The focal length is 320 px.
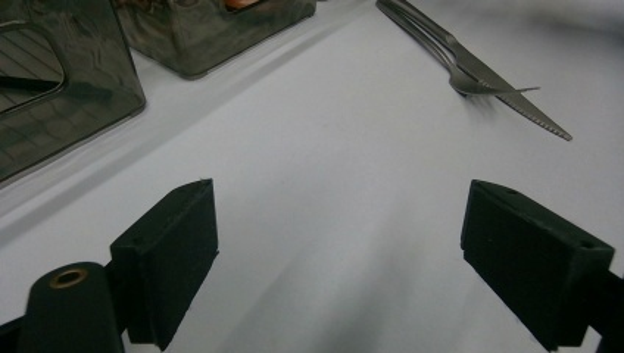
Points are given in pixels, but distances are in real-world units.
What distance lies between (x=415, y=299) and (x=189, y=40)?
0.194m

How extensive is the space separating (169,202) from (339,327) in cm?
8.2

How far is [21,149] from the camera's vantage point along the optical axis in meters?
0.152

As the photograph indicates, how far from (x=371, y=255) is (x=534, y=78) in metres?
0.218

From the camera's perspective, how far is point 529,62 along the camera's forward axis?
0.267 m

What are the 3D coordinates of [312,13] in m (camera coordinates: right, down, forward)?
(0.002, -0.147, 0.288)

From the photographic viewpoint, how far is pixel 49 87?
0.153m

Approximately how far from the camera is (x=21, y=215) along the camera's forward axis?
0.143 metres

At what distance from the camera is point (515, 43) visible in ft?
0.950

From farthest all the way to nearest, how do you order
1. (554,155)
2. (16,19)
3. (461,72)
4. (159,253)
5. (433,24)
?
1. (433,24)
2. (461,72)
3. (554,155)
4. (16,19)
5. (159,253)

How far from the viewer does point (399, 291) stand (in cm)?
13.4

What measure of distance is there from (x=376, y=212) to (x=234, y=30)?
16.0 centimetres

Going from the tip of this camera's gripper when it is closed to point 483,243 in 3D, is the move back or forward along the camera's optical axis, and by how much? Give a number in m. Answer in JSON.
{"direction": "back", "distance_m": 0.029}

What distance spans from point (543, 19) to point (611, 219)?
0.859 ft

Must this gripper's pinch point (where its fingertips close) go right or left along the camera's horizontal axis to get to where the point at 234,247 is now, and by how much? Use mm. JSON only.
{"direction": "left", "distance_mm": 44}

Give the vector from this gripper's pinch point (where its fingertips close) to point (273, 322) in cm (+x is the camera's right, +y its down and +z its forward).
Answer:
(-2.5, 5.0, 1.0)

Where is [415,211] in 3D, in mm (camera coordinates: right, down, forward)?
(53, 18, 162)

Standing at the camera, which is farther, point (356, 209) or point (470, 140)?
point (470, 140)

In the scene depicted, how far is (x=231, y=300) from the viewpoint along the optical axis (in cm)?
12.7

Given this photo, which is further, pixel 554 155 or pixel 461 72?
pixel 461 72

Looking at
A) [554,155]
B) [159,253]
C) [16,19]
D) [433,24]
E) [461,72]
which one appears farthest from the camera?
[433,24]

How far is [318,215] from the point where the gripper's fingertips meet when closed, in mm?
46

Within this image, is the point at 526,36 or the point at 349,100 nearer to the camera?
the point at 349,100

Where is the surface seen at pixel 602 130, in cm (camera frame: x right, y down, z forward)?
(19.9, -3.1, 21.6)

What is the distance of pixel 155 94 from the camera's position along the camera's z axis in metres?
0.204

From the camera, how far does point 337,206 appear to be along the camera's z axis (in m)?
0.160
